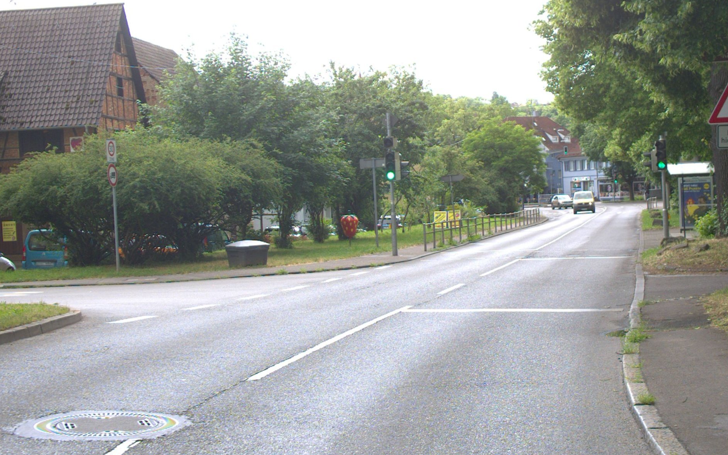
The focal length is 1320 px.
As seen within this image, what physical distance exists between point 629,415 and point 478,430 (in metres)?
1.40

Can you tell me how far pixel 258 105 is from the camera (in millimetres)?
44664

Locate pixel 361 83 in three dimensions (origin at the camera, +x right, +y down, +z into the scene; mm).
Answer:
(-98, -6031, 55577)

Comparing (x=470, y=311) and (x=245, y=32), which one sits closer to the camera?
(x=470, y=311)

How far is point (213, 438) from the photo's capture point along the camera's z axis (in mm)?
8693

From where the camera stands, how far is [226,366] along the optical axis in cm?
1304

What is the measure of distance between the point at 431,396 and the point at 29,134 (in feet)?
158

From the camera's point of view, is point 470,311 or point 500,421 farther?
point 470,311

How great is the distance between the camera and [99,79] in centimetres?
5783

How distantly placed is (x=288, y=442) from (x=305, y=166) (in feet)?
115

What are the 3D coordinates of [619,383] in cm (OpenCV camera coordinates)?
(223, 136, 1158)

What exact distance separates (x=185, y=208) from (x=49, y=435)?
2645 centimetres

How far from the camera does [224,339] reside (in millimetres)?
16004

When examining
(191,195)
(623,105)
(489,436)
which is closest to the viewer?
(489,436)

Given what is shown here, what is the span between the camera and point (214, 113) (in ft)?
145

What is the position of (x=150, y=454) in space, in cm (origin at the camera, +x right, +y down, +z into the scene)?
(-131, 139, 812)

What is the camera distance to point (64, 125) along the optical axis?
185 ft

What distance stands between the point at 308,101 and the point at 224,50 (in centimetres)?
335

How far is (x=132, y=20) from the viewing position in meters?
59.8

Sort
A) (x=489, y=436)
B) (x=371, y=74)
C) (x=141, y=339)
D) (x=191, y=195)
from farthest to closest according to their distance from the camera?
(x=371, y=74), (x=191, y=195), (x=141, y=339), (x=489, y=436)

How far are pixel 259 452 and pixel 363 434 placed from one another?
100 cm

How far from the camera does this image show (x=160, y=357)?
13721 millimetres

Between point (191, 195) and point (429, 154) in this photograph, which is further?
point (429, 154)
